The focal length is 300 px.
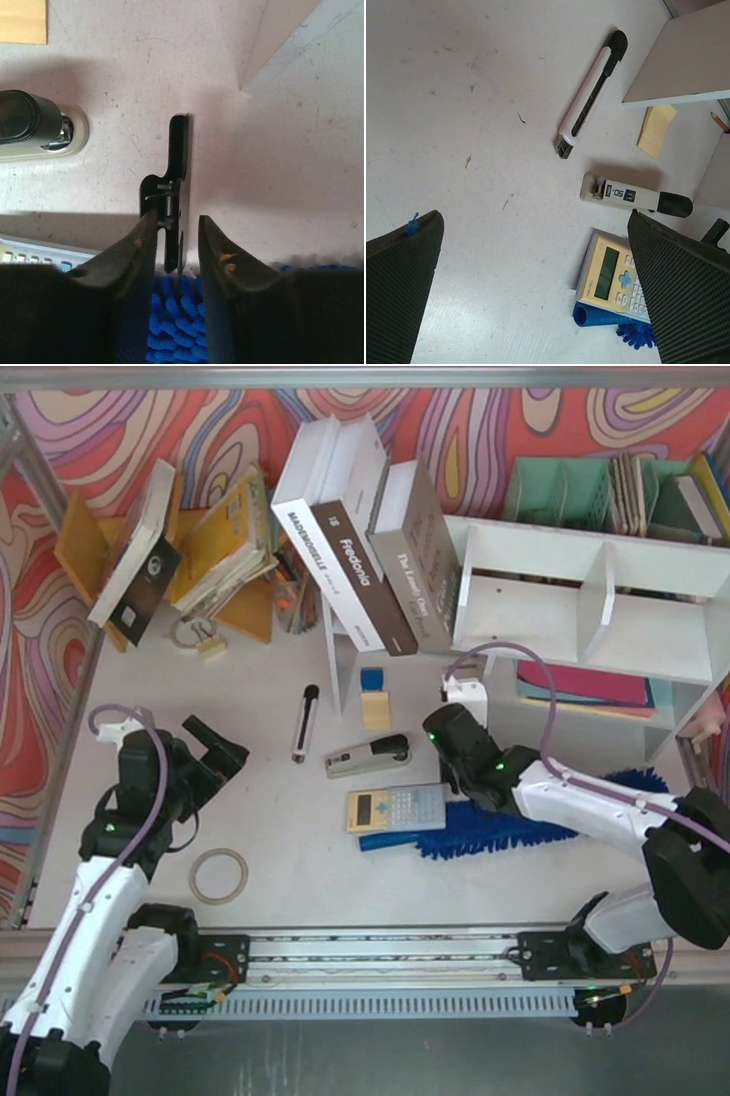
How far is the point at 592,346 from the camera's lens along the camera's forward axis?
0.39m

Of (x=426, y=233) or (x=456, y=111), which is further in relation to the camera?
(x=456, y=111)

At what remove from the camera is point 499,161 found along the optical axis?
278 mm

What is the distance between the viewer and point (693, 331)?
0.09 m

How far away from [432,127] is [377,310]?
176 millimetres

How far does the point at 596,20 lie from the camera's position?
333mm

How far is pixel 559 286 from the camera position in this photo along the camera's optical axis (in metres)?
0.34

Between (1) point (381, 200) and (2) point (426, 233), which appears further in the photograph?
(1) point (381, 200)

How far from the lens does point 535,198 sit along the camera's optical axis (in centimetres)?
30.8

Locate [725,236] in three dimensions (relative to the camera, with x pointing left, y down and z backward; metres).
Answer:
(-0.355, 0.110, -0.605)

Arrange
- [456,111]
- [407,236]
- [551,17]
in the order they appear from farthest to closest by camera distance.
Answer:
[551,17]
[456,111]
[407,236]

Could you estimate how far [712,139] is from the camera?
52.9 centimetres

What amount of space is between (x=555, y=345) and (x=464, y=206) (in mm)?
209

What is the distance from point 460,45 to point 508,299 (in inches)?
9.52

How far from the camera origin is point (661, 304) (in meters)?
0.11

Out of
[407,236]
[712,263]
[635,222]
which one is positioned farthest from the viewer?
[635,222]

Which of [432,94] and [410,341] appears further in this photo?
[432,94]

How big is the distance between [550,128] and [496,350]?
23.4 cm

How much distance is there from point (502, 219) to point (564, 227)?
8.2 cm

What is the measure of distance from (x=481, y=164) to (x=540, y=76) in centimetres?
10.7

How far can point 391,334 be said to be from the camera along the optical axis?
0.10m

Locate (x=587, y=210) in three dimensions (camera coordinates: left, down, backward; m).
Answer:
(-0.046, 0.034, -0.356)

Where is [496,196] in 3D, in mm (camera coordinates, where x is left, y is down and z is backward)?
(49, 14, -280)
